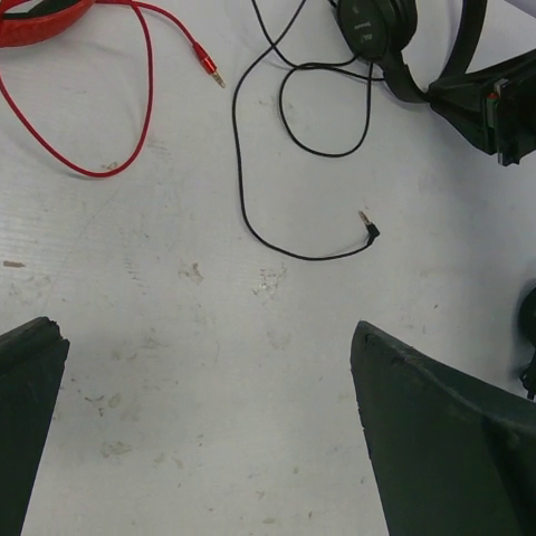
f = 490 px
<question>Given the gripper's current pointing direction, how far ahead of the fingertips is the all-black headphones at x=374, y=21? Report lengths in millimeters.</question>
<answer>350</answer>
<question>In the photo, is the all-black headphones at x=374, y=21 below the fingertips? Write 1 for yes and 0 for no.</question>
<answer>0</answer>
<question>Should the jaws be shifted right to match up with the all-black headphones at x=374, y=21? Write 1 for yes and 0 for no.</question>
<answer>1</answer>
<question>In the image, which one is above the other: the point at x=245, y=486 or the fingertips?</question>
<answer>the fingertips</answer>
